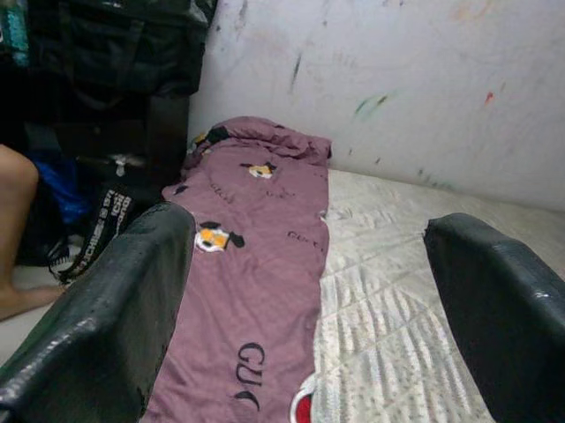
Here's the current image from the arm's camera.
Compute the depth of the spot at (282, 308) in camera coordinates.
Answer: Approx. 646 mm
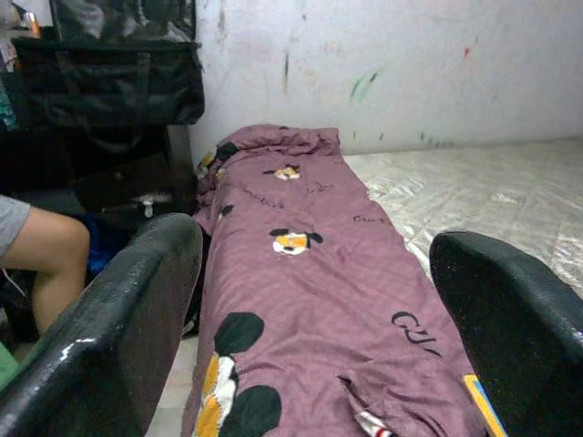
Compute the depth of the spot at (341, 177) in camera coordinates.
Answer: Approx. 1230 mm
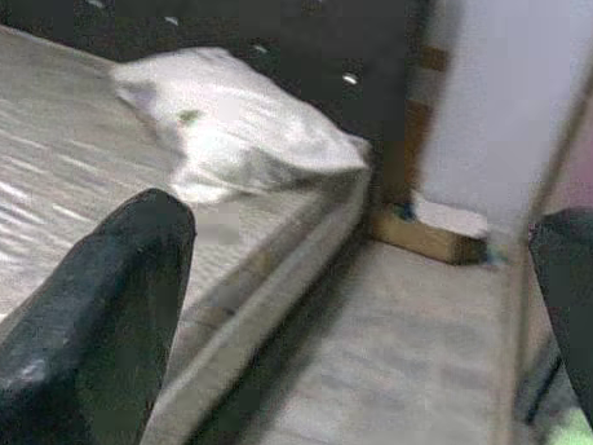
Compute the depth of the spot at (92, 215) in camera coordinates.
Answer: Approx. 876 mm
